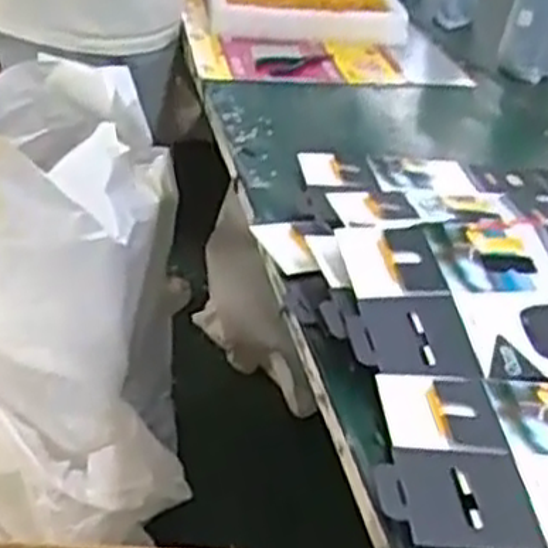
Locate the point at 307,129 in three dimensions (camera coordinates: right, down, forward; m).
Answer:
(0.046, -0.198, 1.300)

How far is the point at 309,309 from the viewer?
0.710 m

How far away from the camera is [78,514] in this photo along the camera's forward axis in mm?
1098

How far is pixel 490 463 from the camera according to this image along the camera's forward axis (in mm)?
569

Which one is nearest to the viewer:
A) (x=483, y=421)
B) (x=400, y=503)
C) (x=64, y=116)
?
(x=400, y=503)

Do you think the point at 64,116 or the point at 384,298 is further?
the point at 64,116

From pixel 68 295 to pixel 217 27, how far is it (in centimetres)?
46.5

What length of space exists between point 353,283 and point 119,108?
721mm

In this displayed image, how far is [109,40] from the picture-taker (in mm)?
1439

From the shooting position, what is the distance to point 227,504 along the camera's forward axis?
6.227 feet

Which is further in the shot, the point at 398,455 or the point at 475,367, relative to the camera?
the point at 475,367

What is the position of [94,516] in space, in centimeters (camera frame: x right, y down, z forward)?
(-21.1, 28.5, 110.0)

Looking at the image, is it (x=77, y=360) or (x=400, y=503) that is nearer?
(x=400, y=503)

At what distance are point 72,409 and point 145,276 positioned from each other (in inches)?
8.01

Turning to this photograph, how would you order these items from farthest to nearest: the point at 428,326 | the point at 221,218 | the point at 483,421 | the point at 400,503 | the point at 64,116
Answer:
the point at 221,218
the point at 64,116
the point at 428,326
the point at 483,421
the point at 400,503

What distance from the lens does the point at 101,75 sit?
130.9 cm

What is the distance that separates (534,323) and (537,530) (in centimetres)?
20.4

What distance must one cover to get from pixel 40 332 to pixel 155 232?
0.665 feet

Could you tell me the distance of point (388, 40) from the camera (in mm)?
1428

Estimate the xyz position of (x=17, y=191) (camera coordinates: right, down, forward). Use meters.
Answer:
(-0.302, -0.097, 1.097)

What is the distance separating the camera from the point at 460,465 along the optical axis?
56.3cm

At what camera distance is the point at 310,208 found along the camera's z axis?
0.875 m

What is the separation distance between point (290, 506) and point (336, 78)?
925 millimetres
